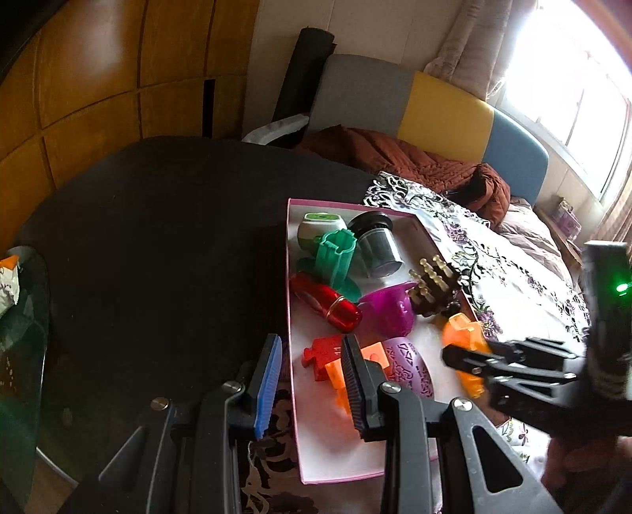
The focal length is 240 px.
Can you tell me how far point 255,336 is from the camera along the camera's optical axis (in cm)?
19.9

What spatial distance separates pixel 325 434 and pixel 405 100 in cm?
108.3

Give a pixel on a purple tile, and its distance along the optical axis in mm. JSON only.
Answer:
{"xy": [411, 370], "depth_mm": 165}

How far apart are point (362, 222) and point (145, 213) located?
29.9 cm

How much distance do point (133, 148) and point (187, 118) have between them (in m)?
0.483

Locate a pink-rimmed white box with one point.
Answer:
[290,245]

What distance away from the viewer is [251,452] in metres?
0.134

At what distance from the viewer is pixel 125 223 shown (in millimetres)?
267

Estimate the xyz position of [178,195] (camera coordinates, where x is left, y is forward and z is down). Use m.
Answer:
(0.208, 0.327, -0.127)

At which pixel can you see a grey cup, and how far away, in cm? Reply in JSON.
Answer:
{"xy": [375, 245], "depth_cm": 24.4}

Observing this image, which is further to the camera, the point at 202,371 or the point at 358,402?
the point at 202,371

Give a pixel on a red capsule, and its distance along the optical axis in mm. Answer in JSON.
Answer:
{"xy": [328, 303], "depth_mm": 205}

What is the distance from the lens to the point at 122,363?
152 millimetres

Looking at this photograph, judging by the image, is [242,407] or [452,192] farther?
[452,192]

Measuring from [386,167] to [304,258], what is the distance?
541mm

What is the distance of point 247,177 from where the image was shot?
1.278 feet

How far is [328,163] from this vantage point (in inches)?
19.41

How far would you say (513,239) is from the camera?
22.21 inches

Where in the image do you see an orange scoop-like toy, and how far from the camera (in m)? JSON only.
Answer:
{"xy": [462, 336], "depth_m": 0.161}

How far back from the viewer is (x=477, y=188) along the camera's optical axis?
616 mm

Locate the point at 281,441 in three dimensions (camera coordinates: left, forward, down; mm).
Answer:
(21, 143, 117)

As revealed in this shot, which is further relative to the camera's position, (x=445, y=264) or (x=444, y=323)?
(x=444, y=323)

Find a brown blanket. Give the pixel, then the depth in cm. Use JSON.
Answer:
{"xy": [415, 158], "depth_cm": 72.8}
